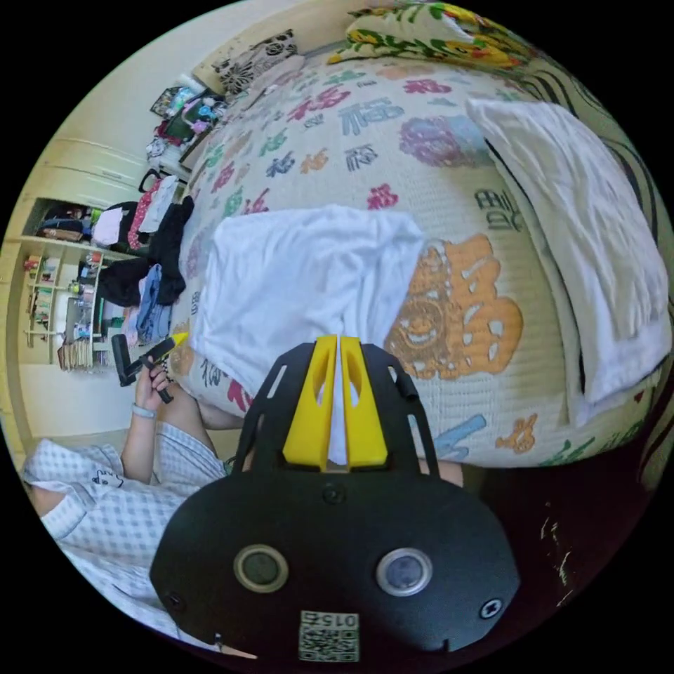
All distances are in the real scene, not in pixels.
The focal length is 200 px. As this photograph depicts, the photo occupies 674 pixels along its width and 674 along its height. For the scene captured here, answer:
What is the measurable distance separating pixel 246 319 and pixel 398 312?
0.763ft

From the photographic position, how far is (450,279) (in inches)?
6.78

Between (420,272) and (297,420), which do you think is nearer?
(297,420)

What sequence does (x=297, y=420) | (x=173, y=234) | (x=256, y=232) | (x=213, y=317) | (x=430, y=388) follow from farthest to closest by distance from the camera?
(x=173, y=234) → (x=213, y=317) → (x=256, y=232) → (x=430, y=388) → (x=297, y=420)

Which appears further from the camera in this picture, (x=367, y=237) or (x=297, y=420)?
(x=367, y=237)

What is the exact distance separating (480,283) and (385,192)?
15.6 centimetres

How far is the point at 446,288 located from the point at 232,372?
0.339 metres

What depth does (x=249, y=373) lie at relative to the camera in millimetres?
292

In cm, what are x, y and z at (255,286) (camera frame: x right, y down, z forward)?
(-12.8, -8.8, 28.8)

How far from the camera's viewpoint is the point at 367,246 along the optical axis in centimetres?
21.0

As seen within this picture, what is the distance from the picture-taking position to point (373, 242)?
0.206 meters

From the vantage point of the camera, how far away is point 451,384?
0.558 feet

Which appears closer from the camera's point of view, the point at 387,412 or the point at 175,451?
the point at 387,412

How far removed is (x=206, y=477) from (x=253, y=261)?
1.432ft

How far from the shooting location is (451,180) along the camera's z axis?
163 mm

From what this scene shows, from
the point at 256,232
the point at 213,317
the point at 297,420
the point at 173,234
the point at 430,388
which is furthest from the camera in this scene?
the point at 173,234

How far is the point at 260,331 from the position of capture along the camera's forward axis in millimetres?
282

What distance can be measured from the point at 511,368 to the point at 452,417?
0.077m

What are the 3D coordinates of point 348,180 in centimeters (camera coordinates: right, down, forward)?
(1.7, -22.7, 22.0)

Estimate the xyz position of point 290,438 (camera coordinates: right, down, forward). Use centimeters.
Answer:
(-1.6, 3.4, 6.4)

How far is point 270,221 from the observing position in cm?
27.6

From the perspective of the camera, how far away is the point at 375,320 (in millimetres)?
204

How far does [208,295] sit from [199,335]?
95mm
